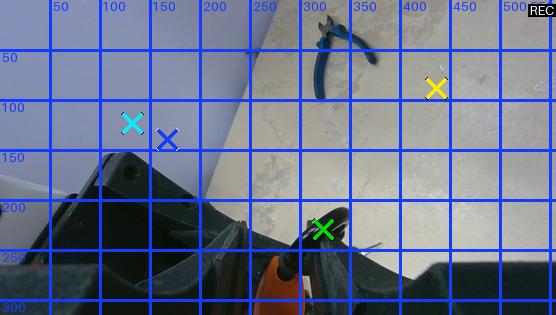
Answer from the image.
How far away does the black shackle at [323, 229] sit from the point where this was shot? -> Roughly 11.6 cm from the viewpoint.
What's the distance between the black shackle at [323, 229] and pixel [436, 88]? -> Roughly 35.4 cm.
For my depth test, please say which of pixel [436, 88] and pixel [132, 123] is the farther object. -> Pixel [132, 123] is the farther one.
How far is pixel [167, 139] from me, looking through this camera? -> Estimated at 68.6 cm.
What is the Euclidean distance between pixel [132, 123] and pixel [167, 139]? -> That's roughly 8.1 cm.
